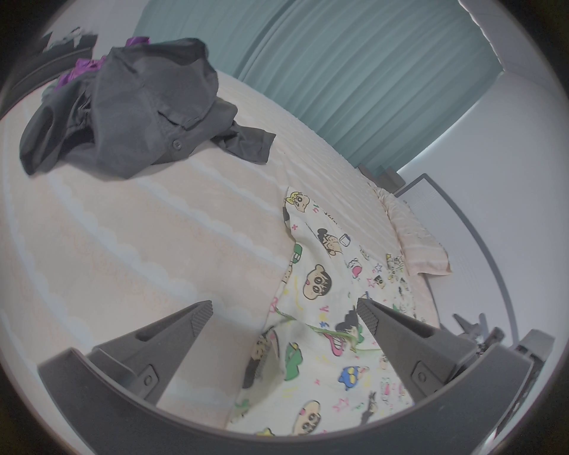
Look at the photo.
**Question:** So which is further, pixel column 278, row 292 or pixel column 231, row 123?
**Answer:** Pixel column 231, row 123.

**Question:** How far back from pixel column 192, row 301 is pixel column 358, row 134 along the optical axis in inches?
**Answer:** 43 inches.

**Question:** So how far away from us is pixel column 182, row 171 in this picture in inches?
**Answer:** 7 inches.

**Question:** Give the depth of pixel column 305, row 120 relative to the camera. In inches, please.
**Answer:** 46 inches.

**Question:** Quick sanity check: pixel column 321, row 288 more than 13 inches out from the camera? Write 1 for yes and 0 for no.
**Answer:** 0

